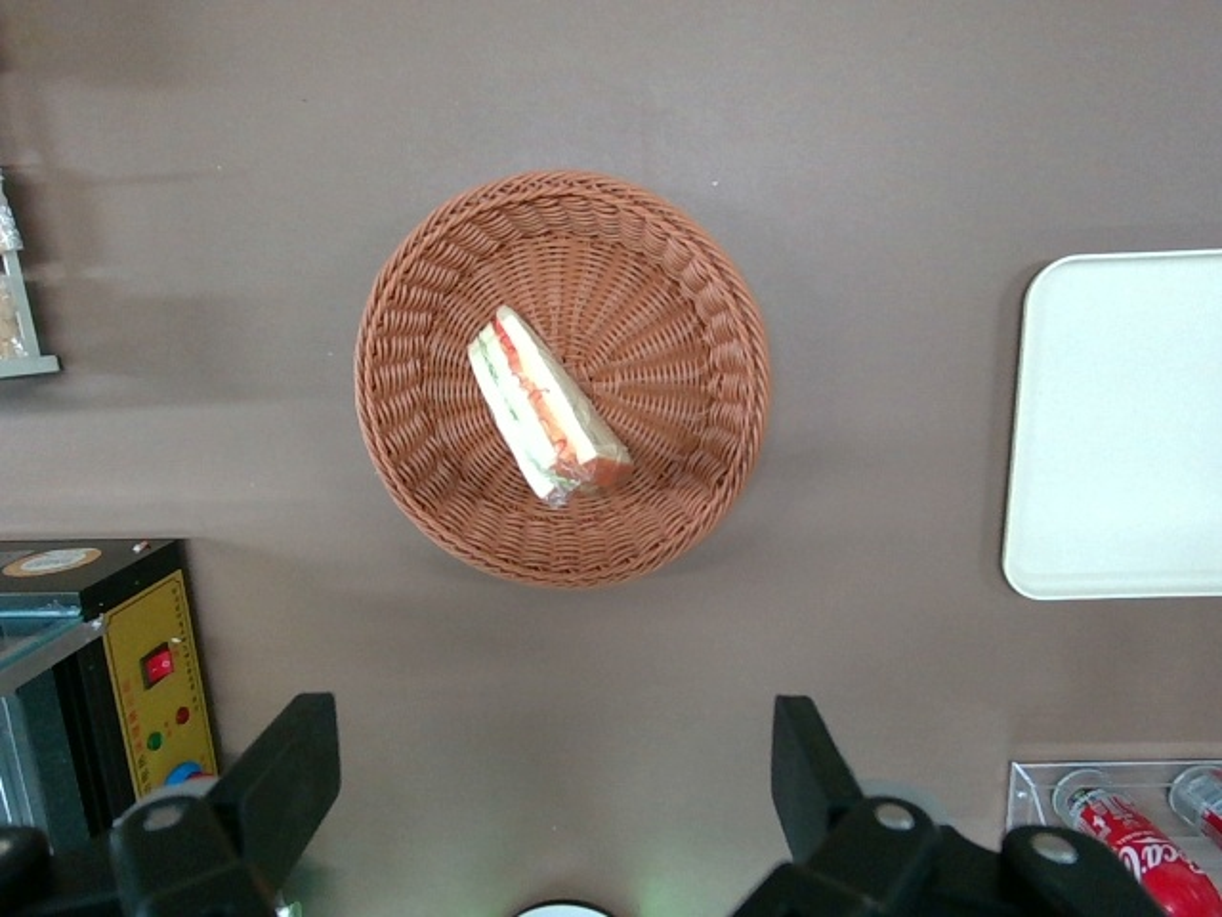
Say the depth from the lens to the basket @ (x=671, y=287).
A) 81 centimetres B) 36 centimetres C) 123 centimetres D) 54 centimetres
D)
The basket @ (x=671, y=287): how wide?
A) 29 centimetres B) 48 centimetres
A)
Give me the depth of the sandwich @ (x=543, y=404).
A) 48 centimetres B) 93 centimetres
A)
